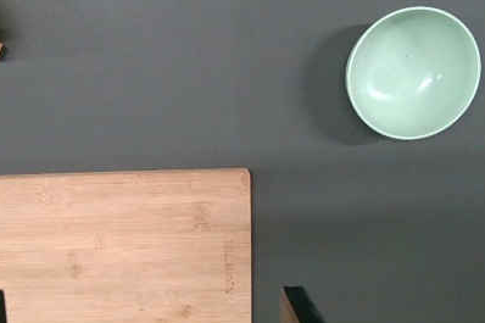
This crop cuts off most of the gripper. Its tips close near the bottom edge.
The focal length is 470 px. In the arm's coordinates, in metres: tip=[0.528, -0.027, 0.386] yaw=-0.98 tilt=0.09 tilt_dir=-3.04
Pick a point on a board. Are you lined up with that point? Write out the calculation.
Board: pixel (113, 263)
Where the gripper would land: (181, 137)
Gap right in the image: about -0.084 m
Gap up in the image: about -0.152 m
Image right, in the arm's axes = (cos(yaw), sin(yaw)) = (cos(-0.98), sin(-0.98)) = (0.557, -0.830)
Image up, in the arm's axes = (-sin(yaw), cos(yaw)) = (0.830, 0.557)
Move = gap right * image right + gap up * image up = -0.084 * (0.557, -0.830) + (-0.152) * (0.830, 0.557) = (-0.173, -0.015) m
New position = tip + move = (0.528, -0.027) + (-0.173, -0.015) = (0.355, -0.042) m
Distance to move = sqrt((-0.173)^2 + (-0.015)^2) = 0.174 m
Lined up (within 0.02 m)? 0.174 >= 0.02, so no
